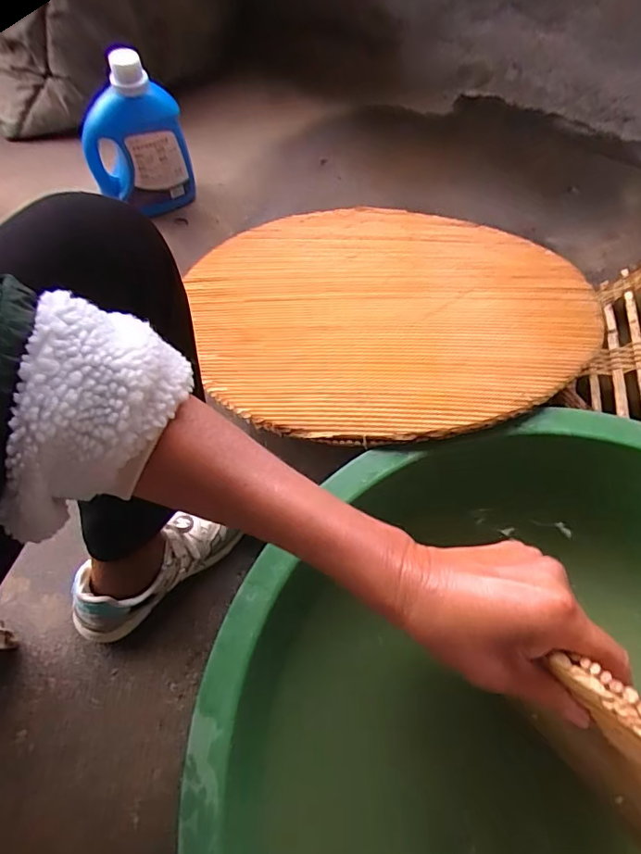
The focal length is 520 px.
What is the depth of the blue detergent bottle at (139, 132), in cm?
97.6
